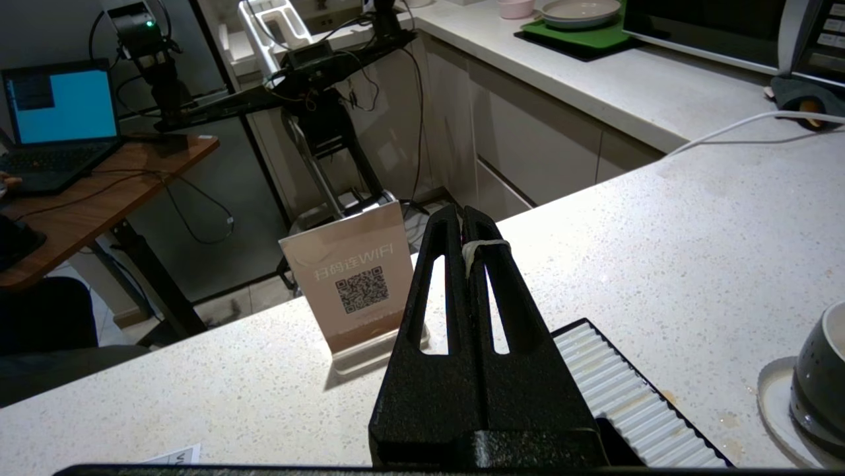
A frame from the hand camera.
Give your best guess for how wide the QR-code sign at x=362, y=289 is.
0.04 metres
